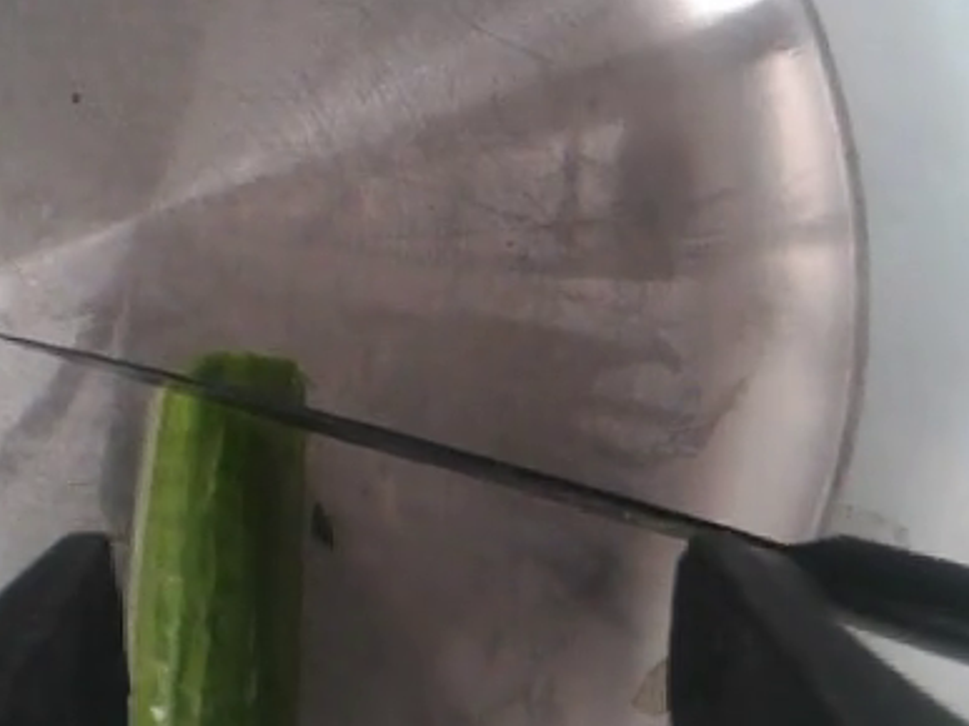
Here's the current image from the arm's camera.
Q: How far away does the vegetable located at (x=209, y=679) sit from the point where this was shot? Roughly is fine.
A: 0.17 m
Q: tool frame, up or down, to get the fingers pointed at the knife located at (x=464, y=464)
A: Down
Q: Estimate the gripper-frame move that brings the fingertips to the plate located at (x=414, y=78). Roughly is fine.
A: Right 0.00 m / up 0.03 m / forward 0.12 m
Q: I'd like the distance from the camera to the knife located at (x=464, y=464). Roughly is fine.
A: 0.21 m
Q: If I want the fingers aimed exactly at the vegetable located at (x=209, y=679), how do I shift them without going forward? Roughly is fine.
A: Left 0.03 m / down 0.04 m
